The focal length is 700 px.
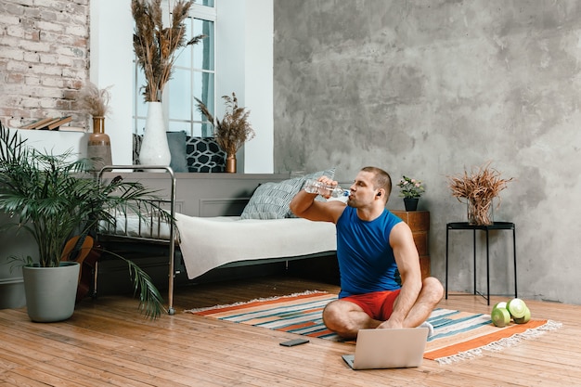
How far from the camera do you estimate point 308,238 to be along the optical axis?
4.62 meters

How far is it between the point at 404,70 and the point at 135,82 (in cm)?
221

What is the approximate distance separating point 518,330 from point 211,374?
5.66 feet

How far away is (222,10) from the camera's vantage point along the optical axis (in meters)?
6.29

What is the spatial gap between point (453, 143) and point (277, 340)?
2303mm

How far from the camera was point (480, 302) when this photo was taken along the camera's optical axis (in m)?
4.57

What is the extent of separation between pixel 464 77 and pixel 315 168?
1.53 metres

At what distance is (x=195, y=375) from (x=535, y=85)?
3.10 meters

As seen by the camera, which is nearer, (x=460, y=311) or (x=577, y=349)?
(x=577, y=349)

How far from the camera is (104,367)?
284 centimetres

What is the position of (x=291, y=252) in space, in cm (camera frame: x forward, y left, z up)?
(448, -1, -38)

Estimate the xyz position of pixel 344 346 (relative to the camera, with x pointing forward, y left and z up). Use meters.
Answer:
(3.24, -0.25, -0.71)

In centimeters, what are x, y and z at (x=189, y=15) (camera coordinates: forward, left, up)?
(618, 89, 157)

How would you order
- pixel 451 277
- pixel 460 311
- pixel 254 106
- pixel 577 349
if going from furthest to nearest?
pixel 254 106, pixel 451 277, pixel 460 311, pixel 577 349

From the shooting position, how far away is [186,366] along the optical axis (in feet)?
9.42

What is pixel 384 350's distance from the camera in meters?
2.79

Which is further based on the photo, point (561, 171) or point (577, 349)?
point (561, 171)

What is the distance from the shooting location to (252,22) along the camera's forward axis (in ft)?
20.2

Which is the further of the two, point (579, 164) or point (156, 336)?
point (579, 164)

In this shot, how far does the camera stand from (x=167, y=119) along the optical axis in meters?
6.03

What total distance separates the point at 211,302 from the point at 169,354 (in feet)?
4.83

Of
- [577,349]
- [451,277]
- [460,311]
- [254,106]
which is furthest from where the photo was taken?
[254,106]

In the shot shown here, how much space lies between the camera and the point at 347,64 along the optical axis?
567cm
